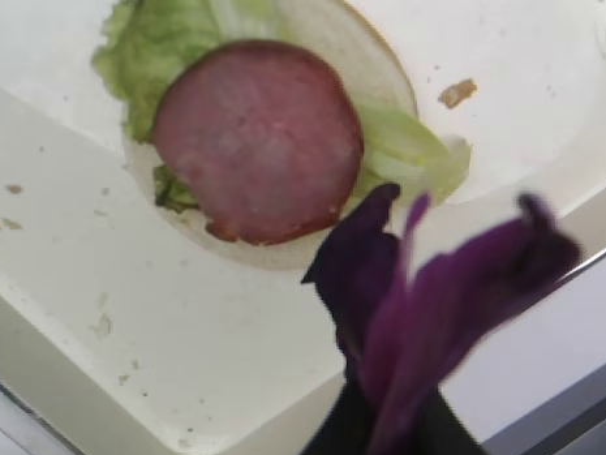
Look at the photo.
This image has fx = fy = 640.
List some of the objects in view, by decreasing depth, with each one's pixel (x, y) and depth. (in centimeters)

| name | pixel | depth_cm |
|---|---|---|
| round bread slice | [366, 65] | 20.5 |
| pink ham slice | [266, 136] | 18.3 |

